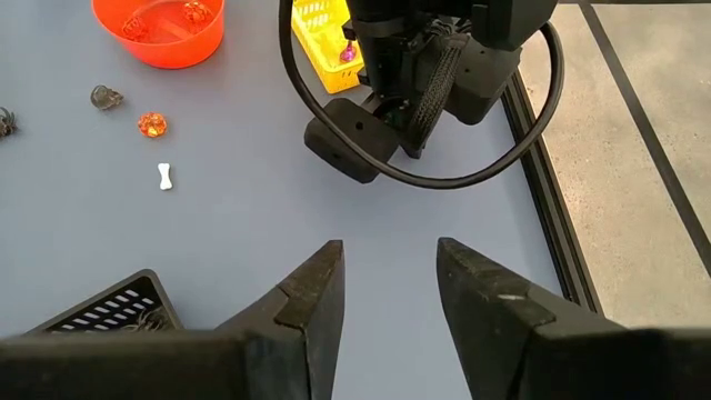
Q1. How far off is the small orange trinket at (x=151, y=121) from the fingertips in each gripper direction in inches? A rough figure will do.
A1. left by 8 inches / up by 0 inches / forward by 10 inches

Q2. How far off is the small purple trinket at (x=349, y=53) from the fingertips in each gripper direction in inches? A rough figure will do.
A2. left by 1 inch / up by 3 inches / forward by 13 inches

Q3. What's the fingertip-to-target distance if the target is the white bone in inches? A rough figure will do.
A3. 11 inches

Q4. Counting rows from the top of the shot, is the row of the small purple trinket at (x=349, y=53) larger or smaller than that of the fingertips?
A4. smaller

